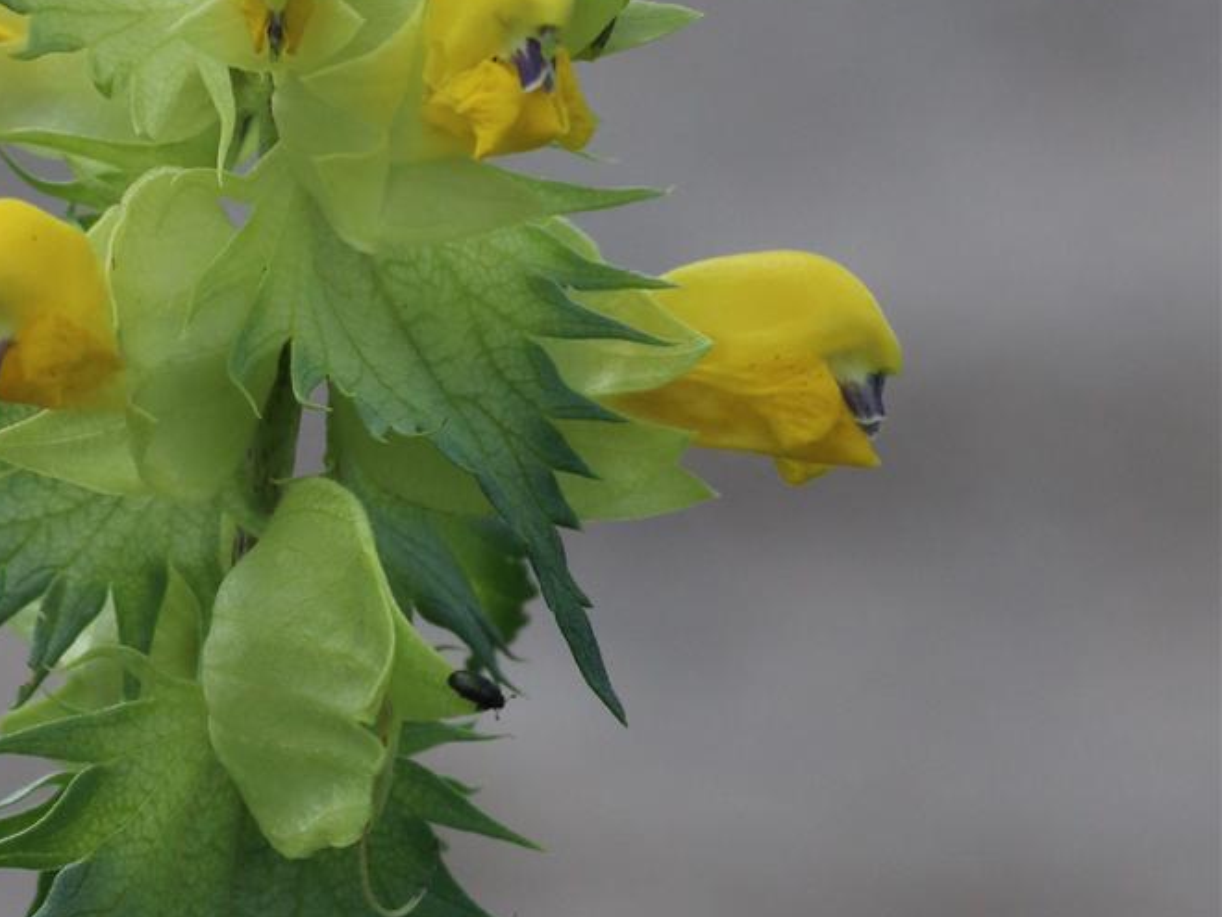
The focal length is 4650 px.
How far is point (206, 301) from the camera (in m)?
0.184
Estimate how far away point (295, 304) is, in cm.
18.5
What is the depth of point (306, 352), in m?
0.183
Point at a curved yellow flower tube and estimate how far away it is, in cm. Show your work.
Position in the image: (780, 362)
Edge pixels: (663, 304), (885, 412)
Span in pixels = √((885 - 663)² + (412 - 304)²) = 247 px
True span ≈ 1.0 cm
Depth = focal length × true span / span in pixels = 4650 × 1.0 / 247 = 18.8 cm
